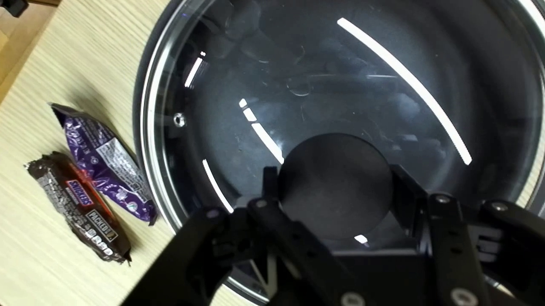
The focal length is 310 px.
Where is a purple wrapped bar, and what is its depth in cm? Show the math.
Pixel: (106, 163)
Endpoints: (62, 105), (154, 223)
Apparent size = sqrt((154 - 62)^2 + (223 - 105)^2) = 150 px
Physical size: about 13.1 cm
Depth = focal length * physical size / apparent size = 310 * 13.1 / 150 = 27.1 cm
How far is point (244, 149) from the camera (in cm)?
27.2
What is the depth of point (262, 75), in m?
0.254
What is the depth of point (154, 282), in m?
0.085
